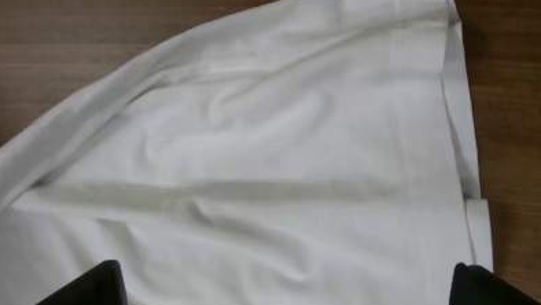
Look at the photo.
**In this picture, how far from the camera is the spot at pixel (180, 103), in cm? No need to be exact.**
roughly 27 cm

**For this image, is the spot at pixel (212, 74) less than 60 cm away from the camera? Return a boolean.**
true

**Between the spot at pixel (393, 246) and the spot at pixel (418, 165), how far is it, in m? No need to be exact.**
roughly 0.04 m

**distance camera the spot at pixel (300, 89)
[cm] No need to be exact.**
roughly 25 cm

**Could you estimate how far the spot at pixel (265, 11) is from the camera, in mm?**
roughly 251 mm

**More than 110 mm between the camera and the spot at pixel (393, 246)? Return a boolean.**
true

